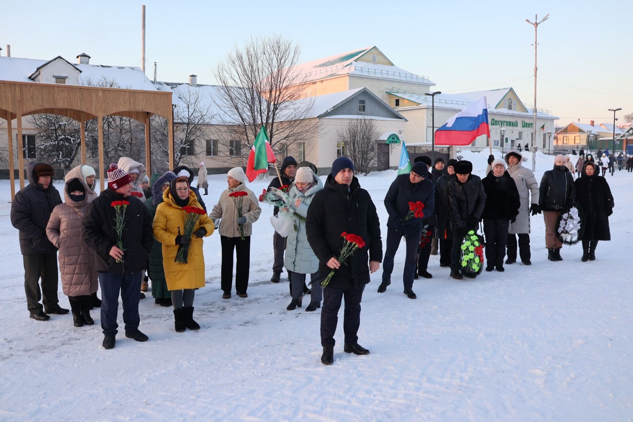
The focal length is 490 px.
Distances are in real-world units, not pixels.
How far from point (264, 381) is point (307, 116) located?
32.6 m

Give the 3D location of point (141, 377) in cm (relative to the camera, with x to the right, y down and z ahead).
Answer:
(-146, 139, 414)

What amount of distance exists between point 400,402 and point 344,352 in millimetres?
1087

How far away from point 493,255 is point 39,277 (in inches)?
259

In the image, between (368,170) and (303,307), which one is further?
(368,170)

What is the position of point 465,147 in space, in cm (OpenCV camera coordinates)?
(1535, -657, 5081)

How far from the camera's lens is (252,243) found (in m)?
10.5

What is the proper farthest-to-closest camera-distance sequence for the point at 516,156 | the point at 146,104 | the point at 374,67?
the point at 374,67 > the point at 146,104 > the point at 516,156

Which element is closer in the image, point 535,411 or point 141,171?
point 535,411

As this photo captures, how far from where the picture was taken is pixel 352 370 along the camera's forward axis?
4.21 m

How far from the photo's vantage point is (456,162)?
7.80 metres

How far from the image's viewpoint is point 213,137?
3709 cm

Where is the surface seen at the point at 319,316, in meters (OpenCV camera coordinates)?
(0.04, 1.24, 5.77)

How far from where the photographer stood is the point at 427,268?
836cm

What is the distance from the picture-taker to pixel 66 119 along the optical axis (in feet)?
97.6

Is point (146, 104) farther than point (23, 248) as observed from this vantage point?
Yes

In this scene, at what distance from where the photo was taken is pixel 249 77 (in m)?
30.2

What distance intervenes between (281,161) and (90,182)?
29.4 metres

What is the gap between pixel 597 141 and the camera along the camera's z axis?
78.5 m

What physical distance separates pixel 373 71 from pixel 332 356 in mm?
50332

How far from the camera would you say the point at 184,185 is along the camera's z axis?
5254 millimetres

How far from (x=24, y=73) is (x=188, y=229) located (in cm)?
3519

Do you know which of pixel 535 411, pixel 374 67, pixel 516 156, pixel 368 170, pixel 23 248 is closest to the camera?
pixel 535 411
